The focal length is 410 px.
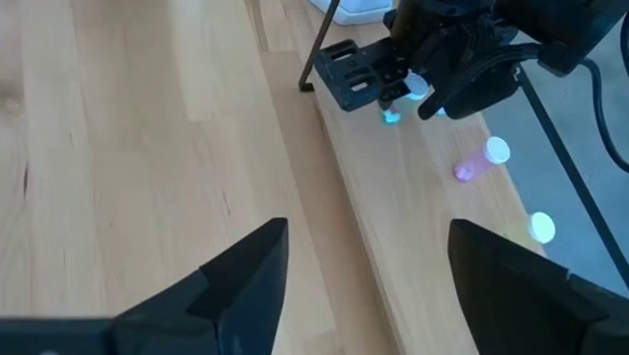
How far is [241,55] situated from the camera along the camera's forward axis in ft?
1.553

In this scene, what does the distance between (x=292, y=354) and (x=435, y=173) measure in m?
0.228

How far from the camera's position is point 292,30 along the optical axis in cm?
50.9

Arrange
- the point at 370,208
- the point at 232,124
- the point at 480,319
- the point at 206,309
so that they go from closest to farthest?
the point at 206,309 < the point at 480,319 < the point at 370,208 < the point at 232,124

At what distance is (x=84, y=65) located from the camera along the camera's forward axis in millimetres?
416

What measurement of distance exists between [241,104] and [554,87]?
1.978 metres

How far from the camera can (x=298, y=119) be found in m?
0.461

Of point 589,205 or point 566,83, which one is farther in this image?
point 566,83

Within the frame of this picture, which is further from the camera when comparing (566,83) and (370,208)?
(566,83)

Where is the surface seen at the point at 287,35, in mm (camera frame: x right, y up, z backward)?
(-33, 177, -504)

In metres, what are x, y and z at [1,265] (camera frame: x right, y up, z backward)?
(-0.251, -0.070, -0.333)

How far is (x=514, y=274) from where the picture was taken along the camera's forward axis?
74 millimetres

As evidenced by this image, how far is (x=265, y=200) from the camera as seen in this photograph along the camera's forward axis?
0.414m

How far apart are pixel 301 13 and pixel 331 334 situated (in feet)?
1.277

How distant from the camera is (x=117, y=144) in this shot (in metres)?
0.395

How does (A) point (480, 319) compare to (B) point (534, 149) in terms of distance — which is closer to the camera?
(A) point (480, 319)

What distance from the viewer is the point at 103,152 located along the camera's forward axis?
1.275 feet

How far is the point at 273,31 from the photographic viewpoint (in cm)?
50.1

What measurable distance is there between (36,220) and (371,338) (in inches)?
12.47

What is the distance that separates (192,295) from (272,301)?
28 mm

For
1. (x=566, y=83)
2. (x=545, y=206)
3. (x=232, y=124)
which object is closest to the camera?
(x=232, y=124)

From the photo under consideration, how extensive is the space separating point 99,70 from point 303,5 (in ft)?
0.862

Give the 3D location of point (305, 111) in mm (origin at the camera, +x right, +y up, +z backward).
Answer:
(-10, 77, -469)
